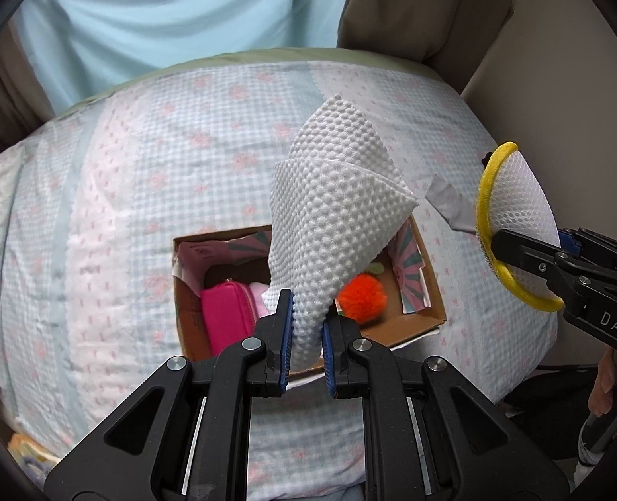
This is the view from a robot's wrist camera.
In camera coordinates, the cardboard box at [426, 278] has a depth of 12.0 in.
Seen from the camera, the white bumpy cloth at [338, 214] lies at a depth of 3.7 in.
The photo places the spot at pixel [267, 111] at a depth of 18.1 in.
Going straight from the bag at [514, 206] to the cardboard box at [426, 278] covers 8.5 in.
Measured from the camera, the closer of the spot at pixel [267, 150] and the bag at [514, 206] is the bag at [514, 206].
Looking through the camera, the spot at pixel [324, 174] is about 3.7 in away.
